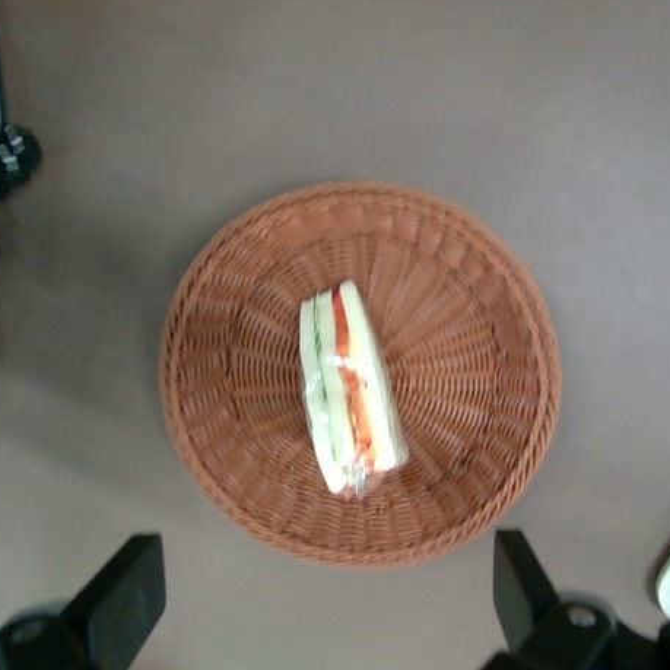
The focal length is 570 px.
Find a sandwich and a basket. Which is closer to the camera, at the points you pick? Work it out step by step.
Sandwich: pixel (351, 386), depth ≈ 38.0 cm
Basket: pixel (224, 432), depth ≈ 46.8 cm
Comparison: 38.0 < 46.8
Answer: sandwich
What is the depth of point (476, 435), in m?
0.478
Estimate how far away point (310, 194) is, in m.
0.392
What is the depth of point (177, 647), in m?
0.531
